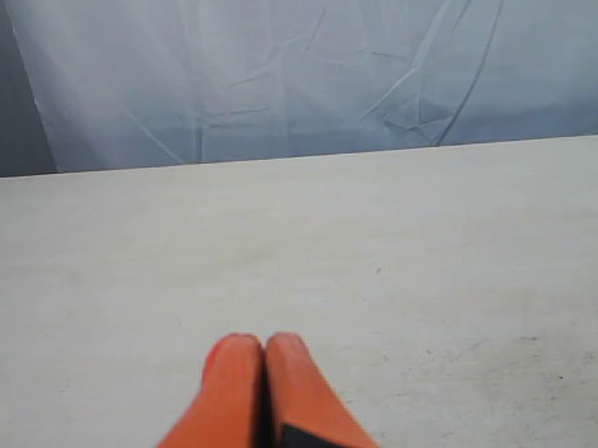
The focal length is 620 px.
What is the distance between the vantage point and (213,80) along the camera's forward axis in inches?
26.58

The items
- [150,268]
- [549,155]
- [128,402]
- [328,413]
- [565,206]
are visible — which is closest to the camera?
[328,413]

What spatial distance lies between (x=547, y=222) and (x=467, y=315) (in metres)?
0.144

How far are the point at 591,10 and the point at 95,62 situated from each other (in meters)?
0.513

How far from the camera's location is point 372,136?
0.714 m

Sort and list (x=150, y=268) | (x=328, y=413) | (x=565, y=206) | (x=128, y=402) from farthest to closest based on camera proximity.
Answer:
(x=565, y=206)
(x=150, y=268)
(x=128, y=402)
(x=328, y=413)

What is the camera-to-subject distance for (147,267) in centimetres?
48.8

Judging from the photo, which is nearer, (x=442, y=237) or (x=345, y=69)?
(x=442, y=237)

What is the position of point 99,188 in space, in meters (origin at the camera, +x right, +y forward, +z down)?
(-0.200, 0.615, -0.036)

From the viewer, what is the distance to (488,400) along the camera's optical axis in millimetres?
359

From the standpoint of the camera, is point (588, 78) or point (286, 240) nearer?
point (286, 240)

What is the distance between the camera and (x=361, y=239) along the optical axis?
510mm

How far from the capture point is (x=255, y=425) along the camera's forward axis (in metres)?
0.091

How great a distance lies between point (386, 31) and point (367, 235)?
258mm

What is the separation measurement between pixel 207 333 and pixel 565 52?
495mm

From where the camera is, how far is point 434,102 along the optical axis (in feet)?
2.291

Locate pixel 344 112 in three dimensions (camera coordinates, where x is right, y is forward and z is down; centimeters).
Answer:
(5.1, 69.9, -12.4)

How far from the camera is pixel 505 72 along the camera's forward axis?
68.5 cm

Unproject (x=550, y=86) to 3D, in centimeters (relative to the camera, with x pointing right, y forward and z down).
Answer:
(26.8, 69.3, -14.7)

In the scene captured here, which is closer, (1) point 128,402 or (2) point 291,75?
(1) point 128,402

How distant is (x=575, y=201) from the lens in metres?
0.547

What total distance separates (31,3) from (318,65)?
30.4 cm

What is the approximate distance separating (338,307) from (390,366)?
0.064 m
